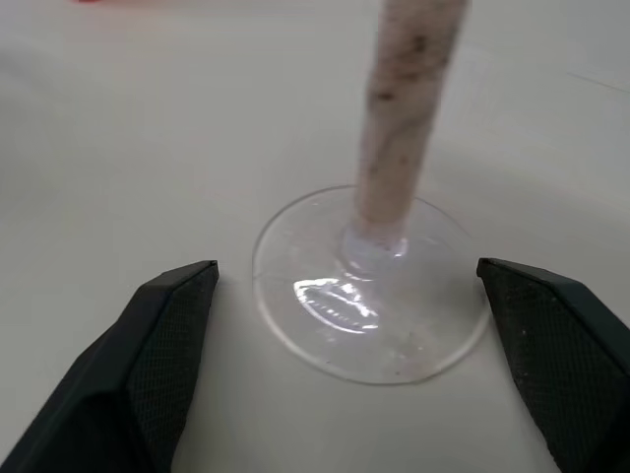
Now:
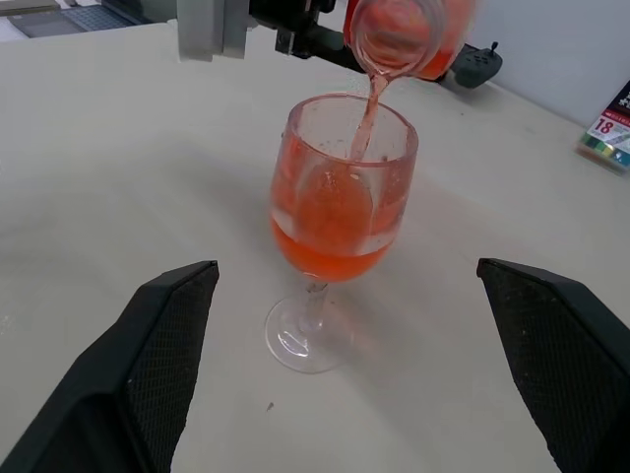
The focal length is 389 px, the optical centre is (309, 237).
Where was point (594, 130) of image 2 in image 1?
out of view
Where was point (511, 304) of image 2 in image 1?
on the gripper
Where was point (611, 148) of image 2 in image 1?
out of view
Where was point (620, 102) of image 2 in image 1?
out of view
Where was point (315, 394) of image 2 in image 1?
[449, 441]
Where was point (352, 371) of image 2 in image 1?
hidden
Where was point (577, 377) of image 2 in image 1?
on the gripper
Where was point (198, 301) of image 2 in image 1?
on the gripper
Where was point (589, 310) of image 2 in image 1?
on the gripper
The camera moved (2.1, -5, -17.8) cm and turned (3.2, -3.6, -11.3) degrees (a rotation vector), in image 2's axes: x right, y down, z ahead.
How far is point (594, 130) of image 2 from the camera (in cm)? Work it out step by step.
Match in image 1: out of view, so can't triangulate
Depth ≈ 50.6 cm
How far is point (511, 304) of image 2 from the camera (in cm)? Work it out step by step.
Match in image 1: it moves with the camera, so can't triangulate
Depth ≈ 8.9 cm
